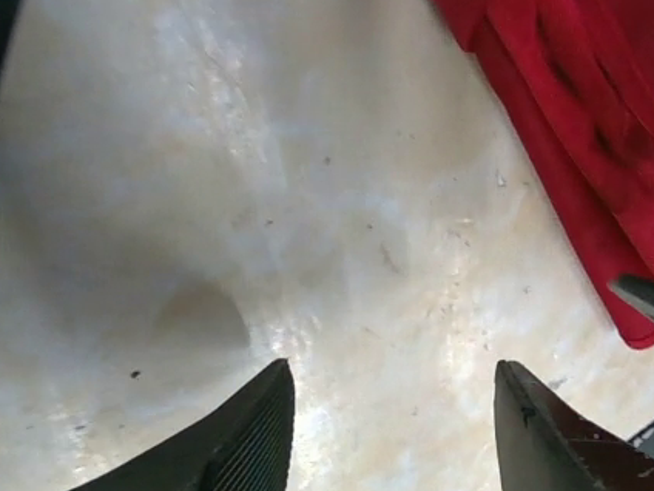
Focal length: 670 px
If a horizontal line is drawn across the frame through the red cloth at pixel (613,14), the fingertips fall below it.
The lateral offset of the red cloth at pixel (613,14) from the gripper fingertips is 2 in right.
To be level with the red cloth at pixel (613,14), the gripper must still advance 3 in.
